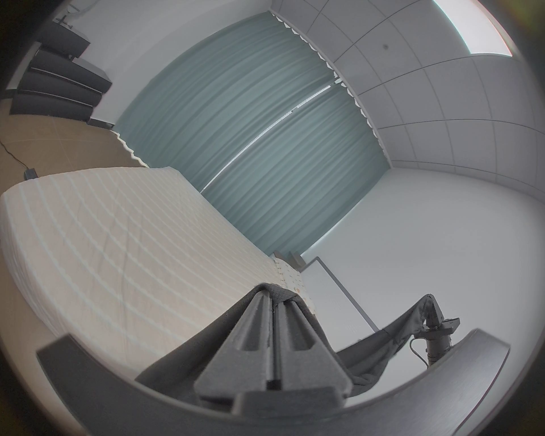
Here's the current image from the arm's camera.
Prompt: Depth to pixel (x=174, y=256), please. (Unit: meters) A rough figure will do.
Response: Pixel (x=174, y=256) sits about 0.57m away.

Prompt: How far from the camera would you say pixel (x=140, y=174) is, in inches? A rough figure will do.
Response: About 28in.

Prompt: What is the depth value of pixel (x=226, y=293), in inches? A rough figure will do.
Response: Around 27in.

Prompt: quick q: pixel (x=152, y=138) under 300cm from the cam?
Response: Yes

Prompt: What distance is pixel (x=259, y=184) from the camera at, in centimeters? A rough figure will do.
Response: The camera is 182cm from pixel (x=259, y=184).

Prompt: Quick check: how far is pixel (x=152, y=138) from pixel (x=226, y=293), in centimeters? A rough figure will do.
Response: My estimate is 198cm.

